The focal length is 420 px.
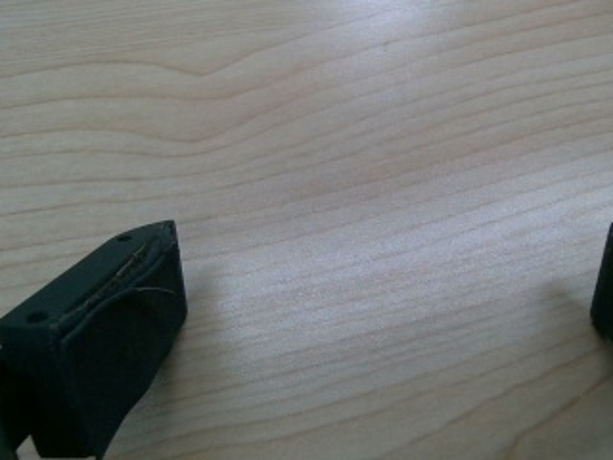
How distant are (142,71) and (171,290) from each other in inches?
3.16

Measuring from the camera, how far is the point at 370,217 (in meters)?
0.105

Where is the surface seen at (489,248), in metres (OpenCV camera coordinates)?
(0.045, 0.004, 0.099)

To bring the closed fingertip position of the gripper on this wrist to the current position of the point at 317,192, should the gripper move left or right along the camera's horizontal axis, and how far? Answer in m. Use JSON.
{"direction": "left", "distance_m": 0.017}

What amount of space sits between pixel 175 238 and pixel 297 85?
0.209 ft

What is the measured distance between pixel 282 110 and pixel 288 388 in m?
0.075

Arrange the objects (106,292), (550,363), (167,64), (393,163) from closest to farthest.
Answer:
(106,292) → (550,363) → (393,163) → (167,64)

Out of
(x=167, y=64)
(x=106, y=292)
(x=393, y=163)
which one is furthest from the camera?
(x=167, y=64)

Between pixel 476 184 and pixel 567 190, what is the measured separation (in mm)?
24

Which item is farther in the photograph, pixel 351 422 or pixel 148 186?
pixel 148 186

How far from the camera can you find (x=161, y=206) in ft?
0.364

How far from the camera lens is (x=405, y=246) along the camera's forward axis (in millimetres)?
101

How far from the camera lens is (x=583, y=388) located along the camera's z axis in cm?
8.4

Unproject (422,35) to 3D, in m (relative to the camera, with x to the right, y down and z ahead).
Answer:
(0.037, -0.062, 0.128)

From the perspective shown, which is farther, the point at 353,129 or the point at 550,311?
the point at 353,129

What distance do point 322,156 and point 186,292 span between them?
0.049m

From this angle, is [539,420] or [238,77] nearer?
[539,420]

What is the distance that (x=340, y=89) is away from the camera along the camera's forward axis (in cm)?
12.2

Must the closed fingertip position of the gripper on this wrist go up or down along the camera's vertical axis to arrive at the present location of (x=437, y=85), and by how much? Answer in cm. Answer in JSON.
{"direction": "up", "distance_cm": 4.5}

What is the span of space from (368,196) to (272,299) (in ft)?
0.117

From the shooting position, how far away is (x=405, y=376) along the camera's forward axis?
89 millimetres

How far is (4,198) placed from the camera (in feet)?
0.380

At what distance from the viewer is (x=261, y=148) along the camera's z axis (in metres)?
0.116

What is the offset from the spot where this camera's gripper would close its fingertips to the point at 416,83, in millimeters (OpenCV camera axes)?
(12, -46, 11)

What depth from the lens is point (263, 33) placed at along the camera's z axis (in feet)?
0.438

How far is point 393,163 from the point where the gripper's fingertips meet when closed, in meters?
0.020

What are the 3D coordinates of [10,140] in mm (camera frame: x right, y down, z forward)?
(-82, -25, 123)
